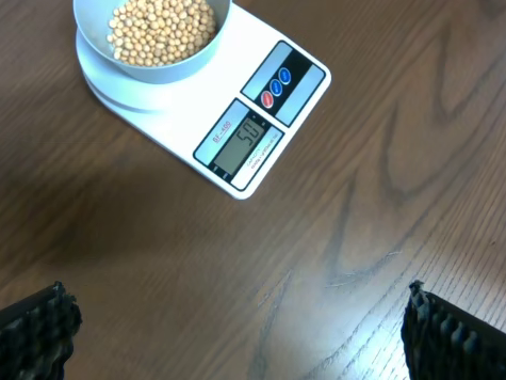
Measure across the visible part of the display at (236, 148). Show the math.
True size ≈ 5.1 cm
Edges: (222, 168), (256, 123)
Size in the image = √((256 − 222)² + (168 − 123)²) = 56 px
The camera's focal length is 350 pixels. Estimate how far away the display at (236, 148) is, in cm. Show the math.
Depth = focal length × true size / size in the image = 350 × 5.1 / 56 = 31.9 cm
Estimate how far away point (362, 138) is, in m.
0.33
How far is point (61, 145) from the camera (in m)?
0.32
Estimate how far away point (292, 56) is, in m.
0.32
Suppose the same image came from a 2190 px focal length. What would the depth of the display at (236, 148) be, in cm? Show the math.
Depth = focal length × true size / size in the image = 2190 × 5.1 / 56 = 199.4 cm
